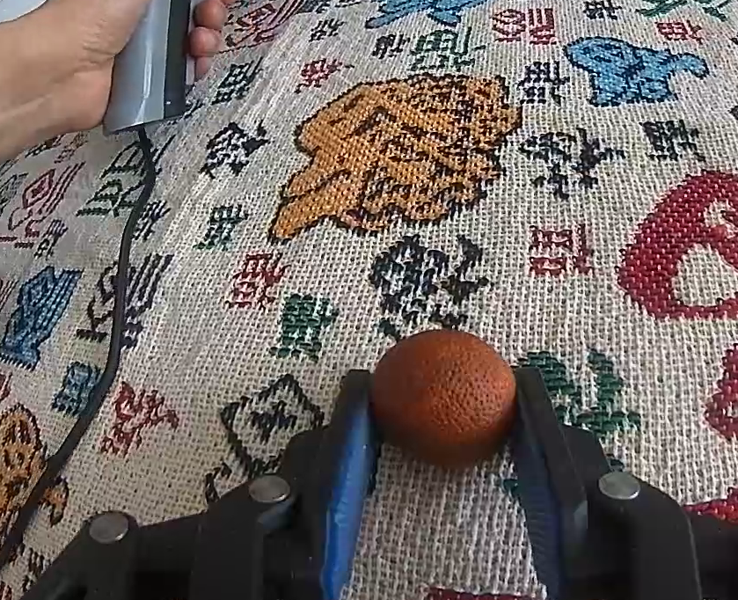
Is the camera more than 14 centimetres away from the spot at (25, 287)?
Answer:
Yes.
Is the camera more than 32 centimetres away from the spot at (186, 352)?
Answer:
No.
Is the camera more than 42 centimetres away from the spot at (405, 71)?
Answer:
No.
